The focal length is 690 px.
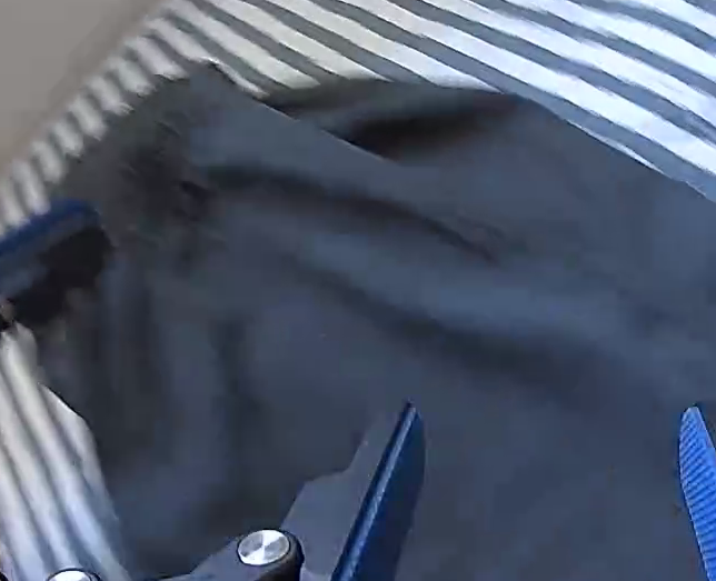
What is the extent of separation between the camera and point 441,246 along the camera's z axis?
25.3cm

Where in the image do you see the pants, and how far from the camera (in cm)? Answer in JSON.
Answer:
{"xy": [546, 314], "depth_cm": 21.8}

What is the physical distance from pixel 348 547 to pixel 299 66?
33.0 centimetres

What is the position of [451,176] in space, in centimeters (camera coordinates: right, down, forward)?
(3.7, -4.6, 26.7)

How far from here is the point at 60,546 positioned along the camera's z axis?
0.295 metres

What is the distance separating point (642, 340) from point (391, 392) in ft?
0.292

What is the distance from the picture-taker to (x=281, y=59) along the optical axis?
38.4cm

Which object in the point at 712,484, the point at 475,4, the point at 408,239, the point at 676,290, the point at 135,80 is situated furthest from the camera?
the point at 135,80

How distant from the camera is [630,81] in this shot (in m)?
0.267

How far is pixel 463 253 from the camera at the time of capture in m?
0.247

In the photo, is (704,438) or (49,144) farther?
(49,144)

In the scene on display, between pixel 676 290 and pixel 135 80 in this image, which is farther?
pixel 135 80

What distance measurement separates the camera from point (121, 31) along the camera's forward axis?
0.505 meters

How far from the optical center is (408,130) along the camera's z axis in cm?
29.0

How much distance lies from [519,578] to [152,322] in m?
0.191

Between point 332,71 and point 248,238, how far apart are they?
115 millimetres

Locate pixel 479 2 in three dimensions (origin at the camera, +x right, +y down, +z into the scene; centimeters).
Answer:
(6.0, -15.2, 33.4)

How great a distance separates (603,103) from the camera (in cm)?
26.9
